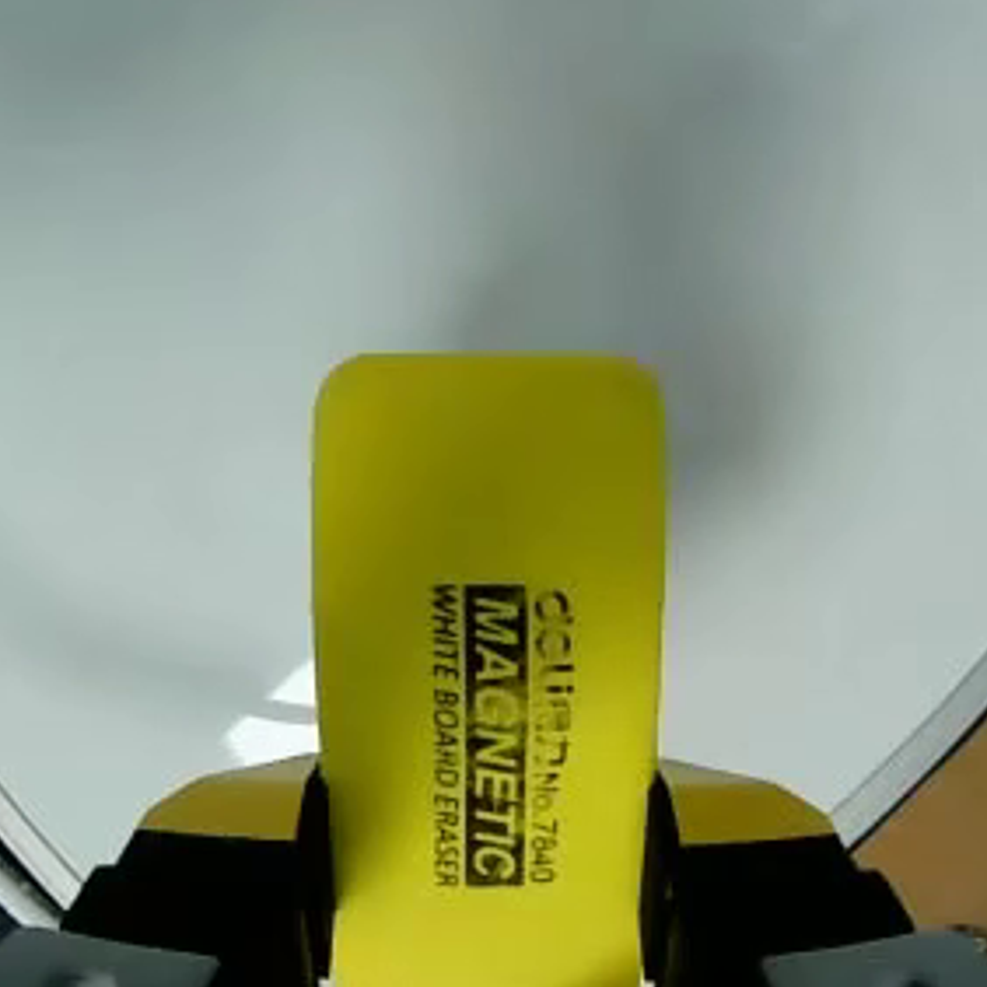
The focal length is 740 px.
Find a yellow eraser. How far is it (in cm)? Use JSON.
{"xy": [488, 488], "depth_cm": 9.2}
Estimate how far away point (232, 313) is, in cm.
19.3
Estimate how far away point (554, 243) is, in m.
0.20
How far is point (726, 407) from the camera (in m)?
0.20
